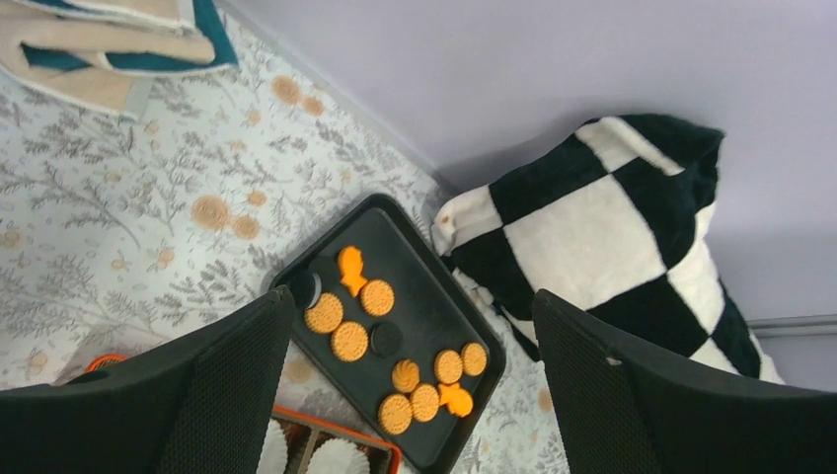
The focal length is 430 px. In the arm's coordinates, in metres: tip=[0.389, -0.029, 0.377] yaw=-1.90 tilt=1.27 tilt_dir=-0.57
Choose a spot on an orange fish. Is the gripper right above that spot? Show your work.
Orange fish: pixel (349, 259)
Spot straight below the gripper: (195, 348)
Gap right in the image ≈ 0.161 m
Gap up in the image ≈ 0.119 m
Image right, in the arm's axes = (cos(yaw), sin(yaw)) = (cos(-1.90), sin(-1.90)) = (-0.323, -0.946)
Image up, in the arm's axes = (-sin(yaw), cos(yaw)) = (0.946, -0.323)
Move = gap right * image right + gap up * image up = 0.161 * (-0.323, -0.946) + 0.119 * (0.946, -0.323) = (0.061, -0.191) m
New position = tip + move = (0.389, -0.029) + (0.061, -0.191) = (0.450, -0.220) m
Length of the move = sqrt(0.061^2 + (-0.191)^2) = 0.201 m
Lined up (within 0.02 m)? 0.201 >= 0.02, so no
